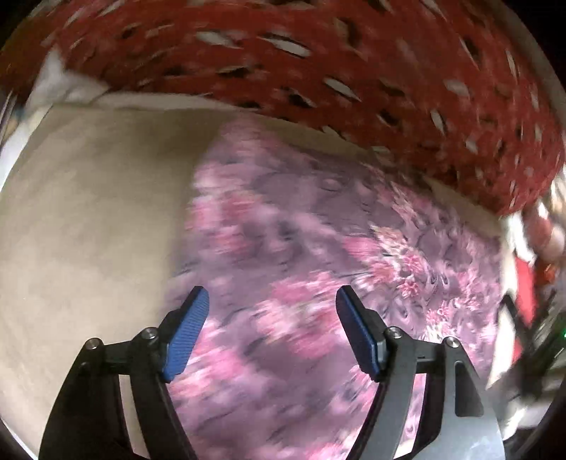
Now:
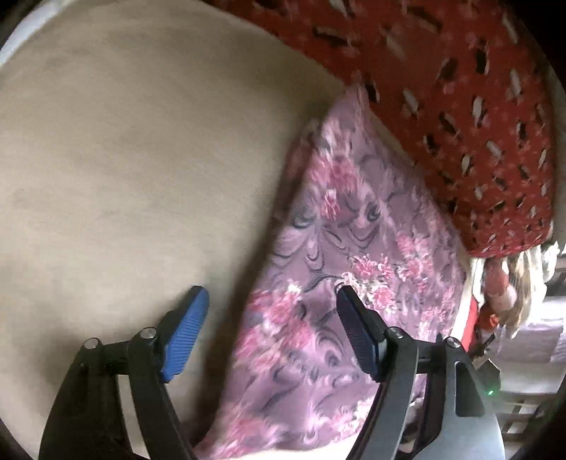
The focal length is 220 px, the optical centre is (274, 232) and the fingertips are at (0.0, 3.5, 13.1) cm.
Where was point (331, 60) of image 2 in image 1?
[250, 92]
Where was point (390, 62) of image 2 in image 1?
[295, 62]
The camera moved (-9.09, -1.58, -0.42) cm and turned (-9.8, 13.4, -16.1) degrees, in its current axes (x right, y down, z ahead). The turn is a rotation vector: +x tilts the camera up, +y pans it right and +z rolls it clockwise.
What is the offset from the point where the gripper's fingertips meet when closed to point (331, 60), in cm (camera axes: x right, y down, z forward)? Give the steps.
Same point in image 1: (250, 92)
Lens distortion: too large to triangulate
Depth ≈ 19.1 cm
Right of the camera ≈ 6.6 cm
Down from the camera ≈ -20.1 cm
From the fingertips = (right, down, depth) - fingertips = (6.6, -20.1, 19.1) - (0.0, 3.5, 13.1) = (6.6, -23.6, 6.0) cm
Between the fingers? no
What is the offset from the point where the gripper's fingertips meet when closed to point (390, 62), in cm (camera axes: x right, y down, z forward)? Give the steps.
Same point in image 1: (295, 62)
Lens distortion: too large to triangulate
Depth ≈ 16.0 cm
Right of the camera ≈ 12.7 cm
Down from the camera ≈ -18.8 cm
From the fingertips = (right, down, depth) - fingertips = (12.7, -18.8, 16.0) - (0.0, 3.5, 13.1) = (12.7, -22.3, 2.9) cm
Between the fingers? no
